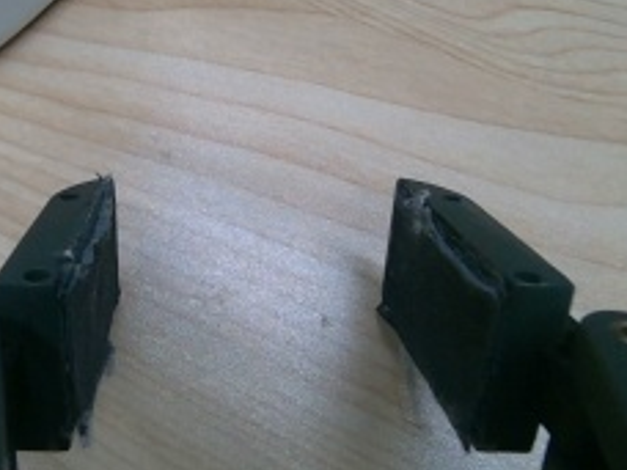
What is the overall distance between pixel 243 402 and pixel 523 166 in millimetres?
75

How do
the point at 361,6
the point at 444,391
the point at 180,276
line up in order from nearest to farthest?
the point at 444,391
the point at 180,276
the point at 361,6

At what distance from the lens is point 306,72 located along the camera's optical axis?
5.30 inches

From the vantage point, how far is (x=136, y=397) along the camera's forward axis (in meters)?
0.10

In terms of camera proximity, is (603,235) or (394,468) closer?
(394,468)

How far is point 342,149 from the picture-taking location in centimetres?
12.6

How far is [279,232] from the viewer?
11.5 centimetres

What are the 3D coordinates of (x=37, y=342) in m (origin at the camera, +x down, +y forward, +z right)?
(0.013, 0.066, -0.032)

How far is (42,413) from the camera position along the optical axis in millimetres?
69

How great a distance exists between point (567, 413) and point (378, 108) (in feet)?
0.25

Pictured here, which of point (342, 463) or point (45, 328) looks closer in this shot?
point (45, 328)

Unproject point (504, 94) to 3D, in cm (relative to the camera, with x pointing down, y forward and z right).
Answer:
(-3.1, 14.0, 4.1)

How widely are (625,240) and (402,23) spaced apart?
6.7 centimetres

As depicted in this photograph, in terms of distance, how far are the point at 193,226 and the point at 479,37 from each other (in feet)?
0.27

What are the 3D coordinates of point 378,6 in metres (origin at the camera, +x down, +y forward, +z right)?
(-0.056, 0.148, 0.015)

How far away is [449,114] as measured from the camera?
0.14 m

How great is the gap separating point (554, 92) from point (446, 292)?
7.8 centimetres

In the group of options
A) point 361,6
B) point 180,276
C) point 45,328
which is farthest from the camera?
point 361,6

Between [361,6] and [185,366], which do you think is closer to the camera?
[185,366]

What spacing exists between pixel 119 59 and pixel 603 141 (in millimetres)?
106

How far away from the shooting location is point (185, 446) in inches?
3.74

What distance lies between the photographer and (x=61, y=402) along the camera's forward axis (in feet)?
0.23

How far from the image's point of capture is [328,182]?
12.2 centimetres
